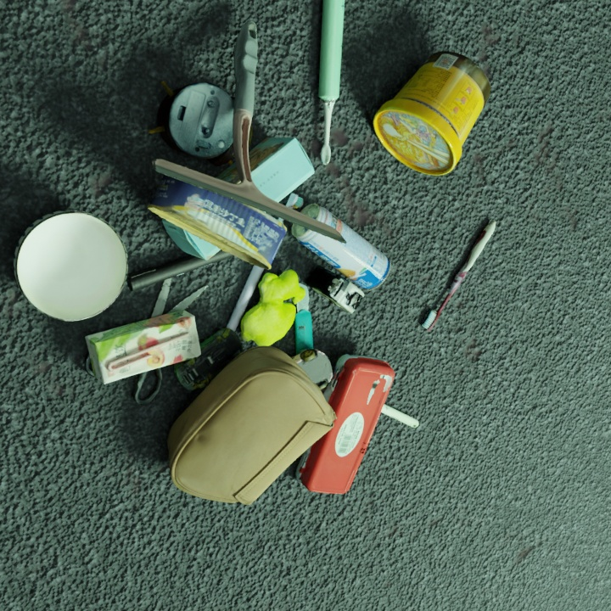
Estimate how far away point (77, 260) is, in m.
0.80
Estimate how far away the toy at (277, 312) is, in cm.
97.9
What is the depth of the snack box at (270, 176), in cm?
90.3
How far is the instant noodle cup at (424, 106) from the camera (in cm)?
98.2
